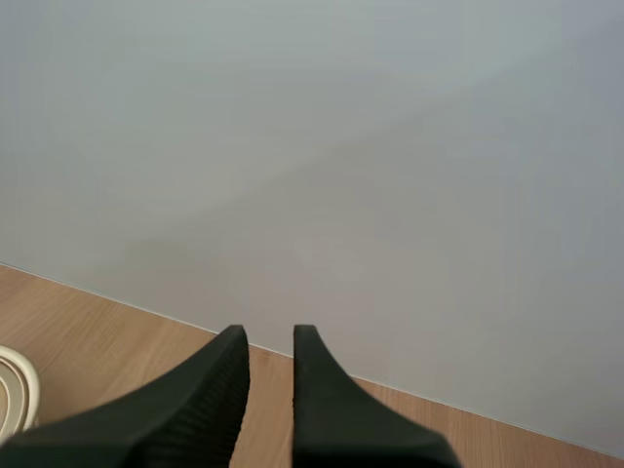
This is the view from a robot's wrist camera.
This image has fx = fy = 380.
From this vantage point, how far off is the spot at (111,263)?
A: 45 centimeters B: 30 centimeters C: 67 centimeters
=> A
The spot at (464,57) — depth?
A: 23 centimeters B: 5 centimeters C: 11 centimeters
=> A
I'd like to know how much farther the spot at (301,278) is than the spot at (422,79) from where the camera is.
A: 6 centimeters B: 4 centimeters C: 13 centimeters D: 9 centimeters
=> C
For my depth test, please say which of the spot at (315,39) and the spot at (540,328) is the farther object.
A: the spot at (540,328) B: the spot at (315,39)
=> A
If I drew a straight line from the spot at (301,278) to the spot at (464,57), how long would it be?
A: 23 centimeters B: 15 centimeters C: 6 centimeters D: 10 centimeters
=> A
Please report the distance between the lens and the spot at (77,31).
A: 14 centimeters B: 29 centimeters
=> B
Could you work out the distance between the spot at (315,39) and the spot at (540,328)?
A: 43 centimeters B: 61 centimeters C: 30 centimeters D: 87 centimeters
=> C
